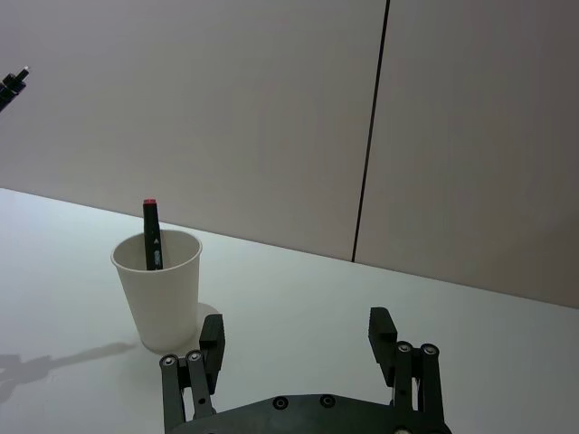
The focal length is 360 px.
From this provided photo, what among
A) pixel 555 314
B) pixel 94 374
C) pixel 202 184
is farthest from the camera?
pixel 202 184

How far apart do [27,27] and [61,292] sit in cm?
44.7

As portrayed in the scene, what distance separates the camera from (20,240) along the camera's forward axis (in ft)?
1.91

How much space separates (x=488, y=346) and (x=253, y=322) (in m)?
0.28

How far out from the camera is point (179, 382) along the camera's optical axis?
0.13 m

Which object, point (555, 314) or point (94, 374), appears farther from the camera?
point (555, 314)

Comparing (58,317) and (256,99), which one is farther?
(256,99)

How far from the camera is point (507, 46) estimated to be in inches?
15.35

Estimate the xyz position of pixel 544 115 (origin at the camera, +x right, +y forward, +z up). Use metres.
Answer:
(0.294, 0.403, 0.117)

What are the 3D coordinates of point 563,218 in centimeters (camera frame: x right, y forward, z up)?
(34.4, 44.0, -0.1)

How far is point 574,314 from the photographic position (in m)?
0.47

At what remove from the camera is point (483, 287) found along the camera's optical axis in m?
0.52

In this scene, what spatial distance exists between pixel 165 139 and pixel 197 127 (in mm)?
69

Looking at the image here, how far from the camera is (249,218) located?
60.1cm

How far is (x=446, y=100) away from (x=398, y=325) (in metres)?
0.28

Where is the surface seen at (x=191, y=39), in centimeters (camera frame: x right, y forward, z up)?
(-13.7, 50.7, 25.6)

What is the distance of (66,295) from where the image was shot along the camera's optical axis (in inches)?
18.48

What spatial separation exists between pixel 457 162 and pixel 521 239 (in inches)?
5.35

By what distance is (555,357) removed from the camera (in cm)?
40.3

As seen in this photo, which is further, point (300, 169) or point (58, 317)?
point (300, 169)

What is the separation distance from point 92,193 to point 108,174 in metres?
0.07

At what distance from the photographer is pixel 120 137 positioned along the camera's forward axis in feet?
2.02

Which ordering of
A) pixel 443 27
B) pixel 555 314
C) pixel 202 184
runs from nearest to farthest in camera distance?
pixel 443 27 < pixel 555 314 < pixel 202 184
